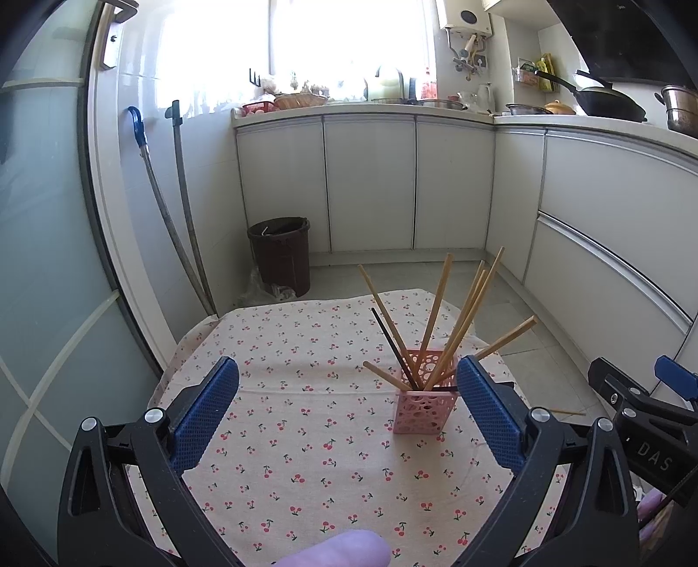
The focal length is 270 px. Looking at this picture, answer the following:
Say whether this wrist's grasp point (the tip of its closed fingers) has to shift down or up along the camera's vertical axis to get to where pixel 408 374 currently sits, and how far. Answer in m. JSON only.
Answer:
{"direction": "down", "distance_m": 0.070}

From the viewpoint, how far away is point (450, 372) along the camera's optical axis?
297 mm

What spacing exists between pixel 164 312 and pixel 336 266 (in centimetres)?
88.4

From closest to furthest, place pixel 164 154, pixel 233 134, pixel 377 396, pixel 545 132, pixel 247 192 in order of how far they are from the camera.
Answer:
pixel 377 396 → pixel 164 154 → pixel 545 132 → pixel 233 134 → pixel 247 192

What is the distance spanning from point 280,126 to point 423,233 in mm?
824

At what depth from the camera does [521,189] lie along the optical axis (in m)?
0.88

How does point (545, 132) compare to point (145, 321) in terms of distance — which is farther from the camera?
point (545, 132)

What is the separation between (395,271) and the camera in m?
1.28

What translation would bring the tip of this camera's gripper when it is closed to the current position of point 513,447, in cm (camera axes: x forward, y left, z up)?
(-7.1, -5.0, -1.5)

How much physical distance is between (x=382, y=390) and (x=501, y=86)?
1.79 metres

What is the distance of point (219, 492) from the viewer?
9.12 inches

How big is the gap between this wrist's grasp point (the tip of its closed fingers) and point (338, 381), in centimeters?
30.1

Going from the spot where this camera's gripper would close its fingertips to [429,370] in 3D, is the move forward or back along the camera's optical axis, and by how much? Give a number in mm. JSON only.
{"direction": "forward", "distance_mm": 196}

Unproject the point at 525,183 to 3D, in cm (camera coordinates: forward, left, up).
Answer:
(84.2, -70.1, 40.2)

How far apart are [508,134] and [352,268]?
98.7 centimetres

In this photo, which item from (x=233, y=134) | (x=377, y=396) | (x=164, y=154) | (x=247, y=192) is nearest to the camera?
(x=377, y=396)

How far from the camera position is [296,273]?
105.7cm

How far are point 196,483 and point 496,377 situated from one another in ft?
1.57

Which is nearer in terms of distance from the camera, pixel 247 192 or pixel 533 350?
pixel 533 350

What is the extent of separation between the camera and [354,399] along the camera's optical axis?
0.38m

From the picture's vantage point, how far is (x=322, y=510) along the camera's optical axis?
0.743 ft

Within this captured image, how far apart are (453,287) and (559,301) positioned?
0.49 m

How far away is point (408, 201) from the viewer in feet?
3.83

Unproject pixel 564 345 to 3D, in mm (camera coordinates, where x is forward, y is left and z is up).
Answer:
(708, -765, -215)

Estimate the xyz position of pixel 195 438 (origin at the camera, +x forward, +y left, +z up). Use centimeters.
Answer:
(6.7, 5.0, -5.0)

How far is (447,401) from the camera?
26.8cm
